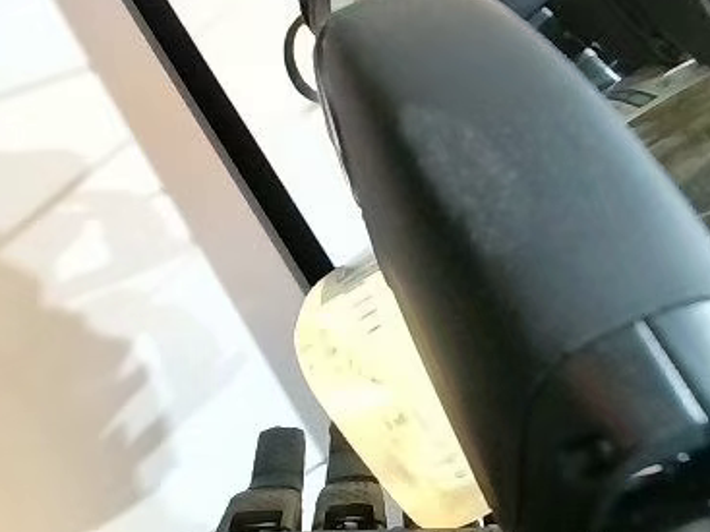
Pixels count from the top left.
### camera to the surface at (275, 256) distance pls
The depth is 33.1 centimetres.

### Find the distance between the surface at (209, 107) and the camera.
Around 34.1 centimetres.

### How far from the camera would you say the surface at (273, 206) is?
It's about 32.8 centimetres away.

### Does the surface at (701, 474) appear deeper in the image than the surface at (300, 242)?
no

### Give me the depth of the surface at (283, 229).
32.6 centimetres or so.

